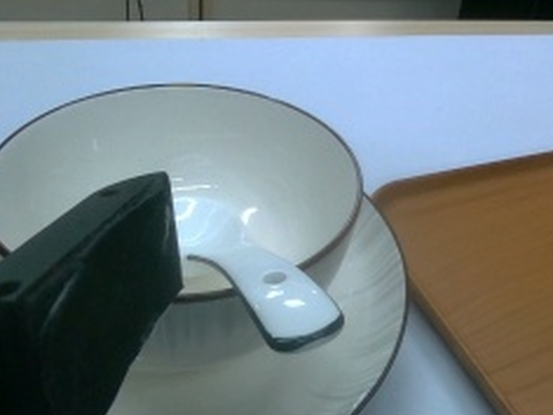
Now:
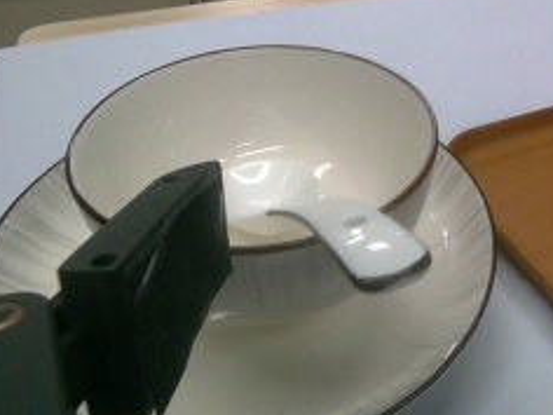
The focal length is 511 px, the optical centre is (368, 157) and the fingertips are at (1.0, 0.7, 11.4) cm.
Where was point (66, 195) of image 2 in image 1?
out of view
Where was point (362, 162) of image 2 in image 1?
[288, 211]
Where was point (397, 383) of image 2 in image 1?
out of view
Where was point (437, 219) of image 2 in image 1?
[355, 268]
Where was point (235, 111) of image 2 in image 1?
[165, 145]
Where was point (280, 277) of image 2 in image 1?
[194, 327]
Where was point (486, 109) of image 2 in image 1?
[410, 162]
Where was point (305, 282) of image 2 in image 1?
[219, 333]
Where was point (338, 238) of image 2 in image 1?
[255, 293]
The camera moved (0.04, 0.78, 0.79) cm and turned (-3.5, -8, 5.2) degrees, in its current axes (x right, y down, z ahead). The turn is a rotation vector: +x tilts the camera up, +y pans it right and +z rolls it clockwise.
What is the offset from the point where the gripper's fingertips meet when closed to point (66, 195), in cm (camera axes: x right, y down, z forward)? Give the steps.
Match in image 1: out of view, so can't triangulate
Depth by eye ≈ 20.5 cm
Right of the camera = (x − centre x) × depth ÷ focal length = (66 − 368) × 20.5 ÷ 511 = -12.1 cm
Down from the camera = (y − centre y) × depth ÷ focal length = (195 − 157) × 20.5 ÷ 511 = 1.5 cm
Offset = (right, down, depth) − fingertips = (-12.1, 1.5, 20.5) − (1.0, 0.7, 11.4) = (-13.1, 0.8, 9.1) cm
Between the fingers? no
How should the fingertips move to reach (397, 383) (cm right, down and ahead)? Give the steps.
Match in image 1: out of view, so can't triangulate
Depth by eye ≈ 15.5 cm
Right of the camera = (x − centre x) × depth ÷ focal length = (397 − 368) × 15.5 ÷ 511 = 0.9 cm
Down from the camera = (y − centre y) × depth ÷ focal length = (383 − 157) × 15.5 ÷ 511 = 6.9 cm
Offset = (right, down, depth) − fingertips = (0.9, 6.9, 15.5) − (1.0, 0.7, 11.4) = (-0.1, 6.2, 4.1) cm
Between the fingers? no
